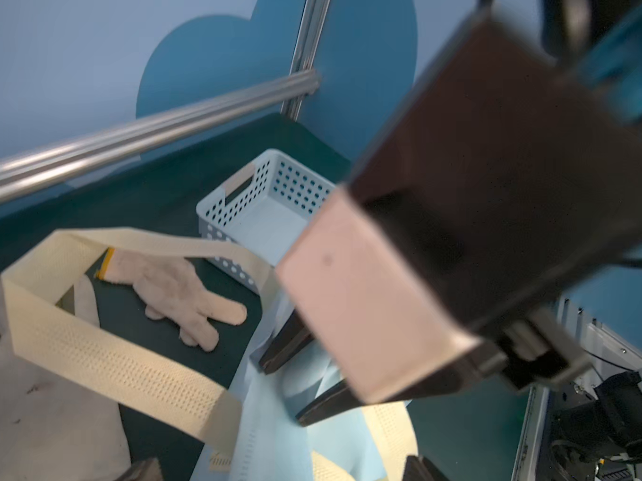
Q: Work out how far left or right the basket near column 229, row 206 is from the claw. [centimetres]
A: left: 8.2 cm
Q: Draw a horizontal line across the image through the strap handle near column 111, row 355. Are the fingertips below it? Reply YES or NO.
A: YES
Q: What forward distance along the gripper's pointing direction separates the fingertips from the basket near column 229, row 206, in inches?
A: about 16.2 in
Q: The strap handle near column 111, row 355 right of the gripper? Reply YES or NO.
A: NO
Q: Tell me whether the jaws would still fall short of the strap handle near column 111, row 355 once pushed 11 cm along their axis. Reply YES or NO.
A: NO
